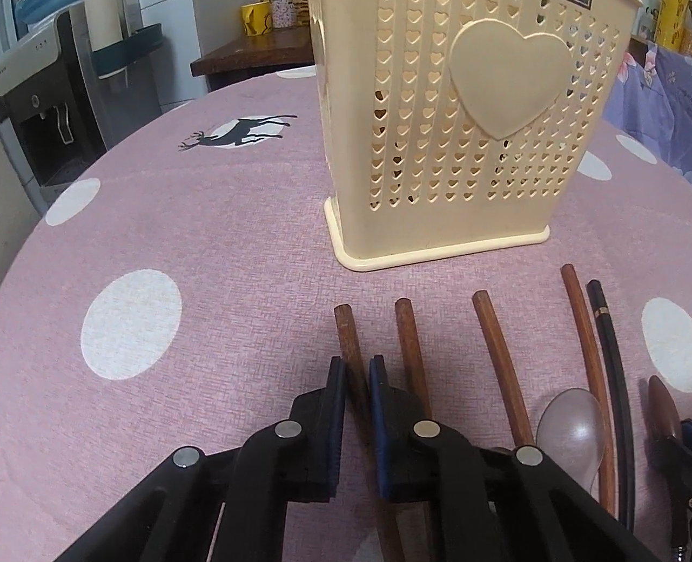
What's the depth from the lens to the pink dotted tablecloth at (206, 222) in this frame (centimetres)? ~19.4 centimetres
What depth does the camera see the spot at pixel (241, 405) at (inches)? ~4.8 inches
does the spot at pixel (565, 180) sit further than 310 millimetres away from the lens no
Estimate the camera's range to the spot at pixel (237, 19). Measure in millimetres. ~695 millimetres
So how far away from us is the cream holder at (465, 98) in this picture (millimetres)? ~99 millimetres
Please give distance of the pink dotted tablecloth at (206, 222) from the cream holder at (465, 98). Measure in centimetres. ~16.3 centimetres
